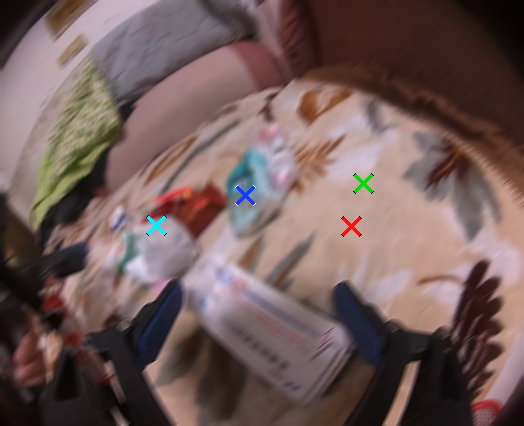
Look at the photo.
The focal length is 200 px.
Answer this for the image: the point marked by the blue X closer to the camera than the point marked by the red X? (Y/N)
N
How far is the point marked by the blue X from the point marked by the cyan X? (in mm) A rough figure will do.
Straight-line distance, the point marked by the blue X to the point marked by the cyan X: 90 mm.
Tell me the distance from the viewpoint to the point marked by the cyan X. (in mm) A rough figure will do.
The depth of the point marked by the cyan X is 175 mm.
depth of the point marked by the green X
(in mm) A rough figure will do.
Looking through the camera, the point marked by the green X is about 161 mm away.
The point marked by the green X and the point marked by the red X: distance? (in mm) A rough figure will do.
From the point marked by the green X to the point marked by the red X it is 50 mm.
